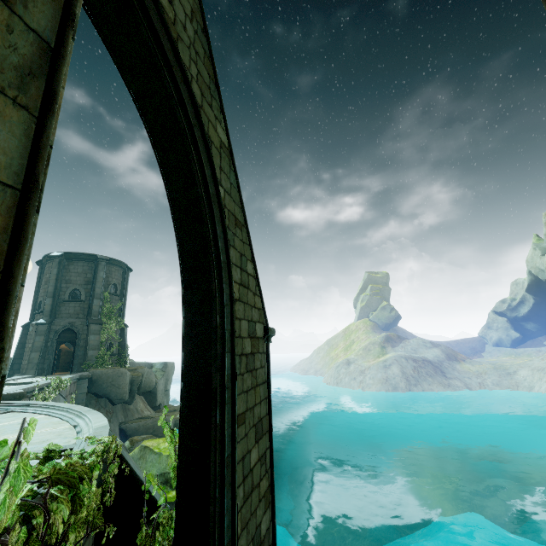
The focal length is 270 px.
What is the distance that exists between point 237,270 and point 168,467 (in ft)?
27.7

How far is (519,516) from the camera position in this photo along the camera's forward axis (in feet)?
61.1

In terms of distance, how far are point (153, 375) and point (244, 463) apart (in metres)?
25.4

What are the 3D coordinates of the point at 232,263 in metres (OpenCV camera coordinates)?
(-0.68, -0.17, 4.61)

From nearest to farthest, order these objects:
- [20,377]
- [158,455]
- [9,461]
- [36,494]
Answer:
[9,461]
[36,494]
[158,455]
[20,377]

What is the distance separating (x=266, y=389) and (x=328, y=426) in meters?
33.0

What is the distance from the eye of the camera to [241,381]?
4383mm

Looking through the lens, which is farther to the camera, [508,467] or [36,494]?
[508,467]

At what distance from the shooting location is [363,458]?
27.7 metres

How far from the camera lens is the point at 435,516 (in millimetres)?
21938

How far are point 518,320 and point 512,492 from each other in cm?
5146

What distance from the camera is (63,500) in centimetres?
213

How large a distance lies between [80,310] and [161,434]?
1198 cm

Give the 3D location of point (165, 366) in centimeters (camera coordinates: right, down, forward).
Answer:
(-1183, 1024, 2994)

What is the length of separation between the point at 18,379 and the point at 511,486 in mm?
35939

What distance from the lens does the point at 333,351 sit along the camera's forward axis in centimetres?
6619

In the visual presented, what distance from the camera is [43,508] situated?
195 centimetres

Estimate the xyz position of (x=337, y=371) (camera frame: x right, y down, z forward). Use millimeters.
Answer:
(10816, 16547, 45844)

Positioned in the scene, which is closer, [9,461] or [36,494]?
[9,461]

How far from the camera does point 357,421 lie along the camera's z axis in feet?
108

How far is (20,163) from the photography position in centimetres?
156

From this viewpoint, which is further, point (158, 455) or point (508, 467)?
point (508, 467)

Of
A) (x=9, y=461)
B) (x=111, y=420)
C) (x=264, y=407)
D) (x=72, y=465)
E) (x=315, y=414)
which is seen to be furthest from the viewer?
(x=315, y=414)
